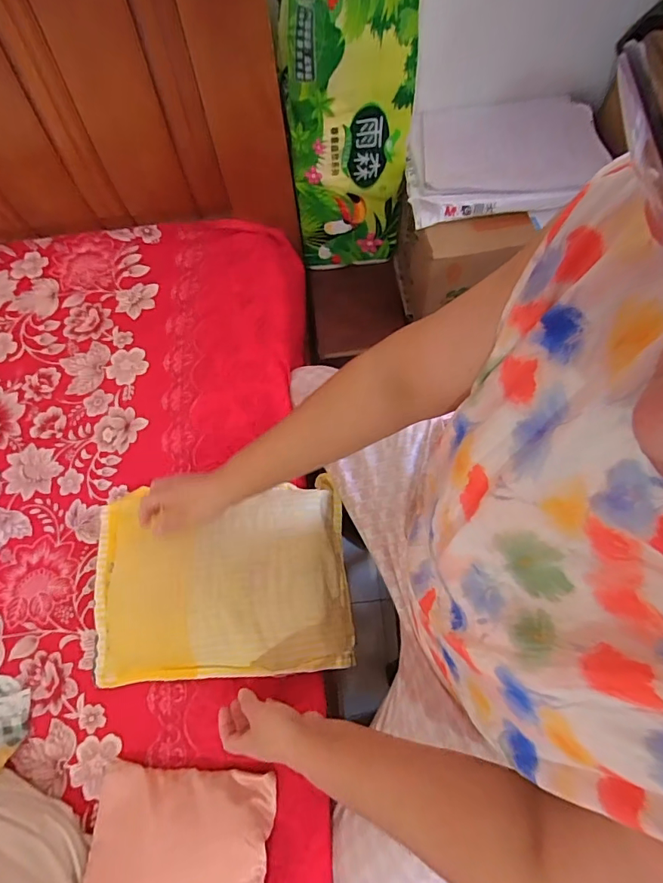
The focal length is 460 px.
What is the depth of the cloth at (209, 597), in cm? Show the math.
Opposite edges: (94, 584), (348, 584)
Actual size ~ 35.5 cm
Size in the image = 348 - 94 = 254 px
Depth = focal length * actual size / size in the image = 460 * 35.5 / 254 = 64.3 cm
